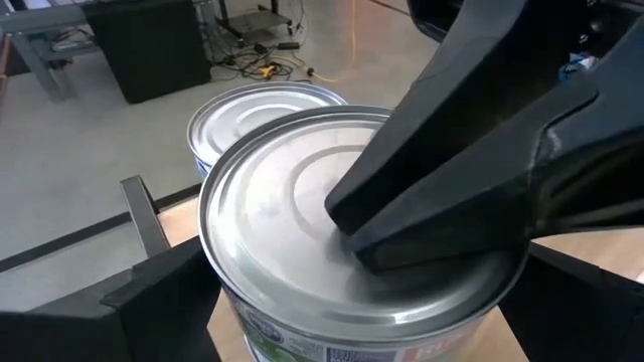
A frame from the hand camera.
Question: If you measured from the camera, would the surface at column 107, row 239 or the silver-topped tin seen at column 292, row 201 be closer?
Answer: The silver-topped tin seen at column 292, row 201.

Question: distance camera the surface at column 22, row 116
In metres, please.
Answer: About 2.06m.

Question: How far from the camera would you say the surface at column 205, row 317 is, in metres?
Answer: About 0.09m.

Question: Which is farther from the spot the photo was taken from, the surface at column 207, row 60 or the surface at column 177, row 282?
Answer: The surface at column 207, row 60.

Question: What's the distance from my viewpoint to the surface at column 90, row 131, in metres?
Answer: About 1.93m.

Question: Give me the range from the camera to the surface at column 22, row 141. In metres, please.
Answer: About 1.87m.

